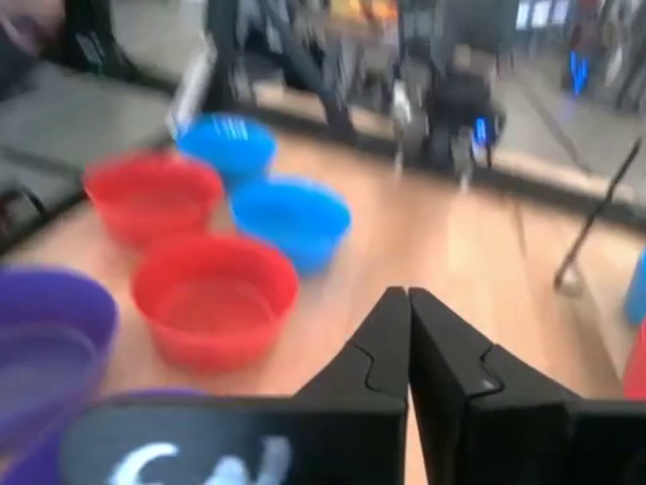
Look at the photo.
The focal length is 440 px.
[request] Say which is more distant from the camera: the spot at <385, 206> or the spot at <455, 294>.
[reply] The spot at <385, 206>
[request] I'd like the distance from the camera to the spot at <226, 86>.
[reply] ~26.5 inches
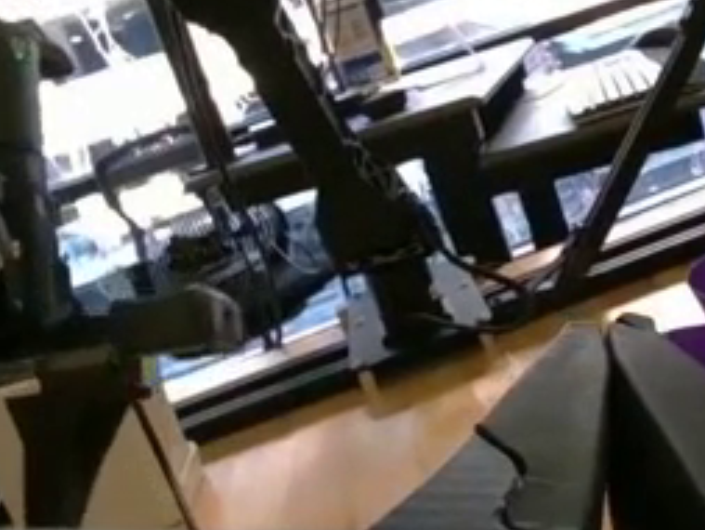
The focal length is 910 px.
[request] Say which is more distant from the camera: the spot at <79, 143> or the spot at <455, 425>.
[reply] The spot at <79, 143>
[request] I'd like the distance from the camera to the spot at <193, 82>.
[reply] ~55.4 inches
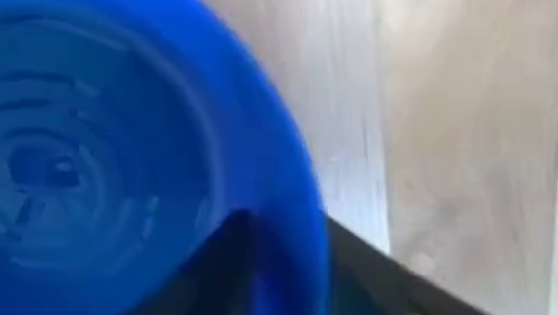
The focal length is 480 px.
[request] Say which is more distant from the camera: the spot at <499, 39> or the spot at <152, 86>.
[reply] The spot at <499, 39>
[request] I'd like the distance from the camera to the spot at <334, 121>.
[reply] ~5.4 inches
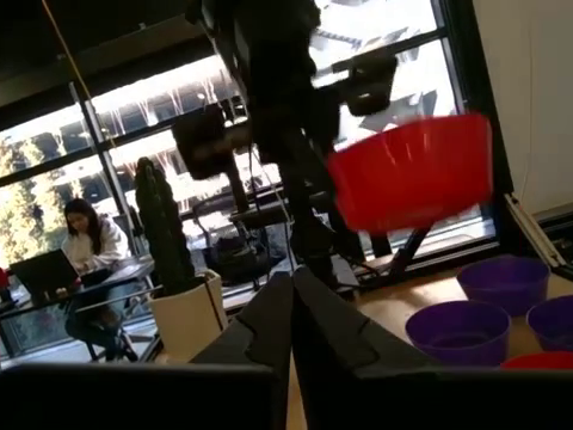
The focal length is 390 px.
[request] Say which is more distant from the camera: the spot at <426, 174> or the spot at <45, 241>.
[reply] The spot at <45, 241>
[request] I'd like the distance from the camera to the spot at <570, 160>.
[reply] ~99.4 inches
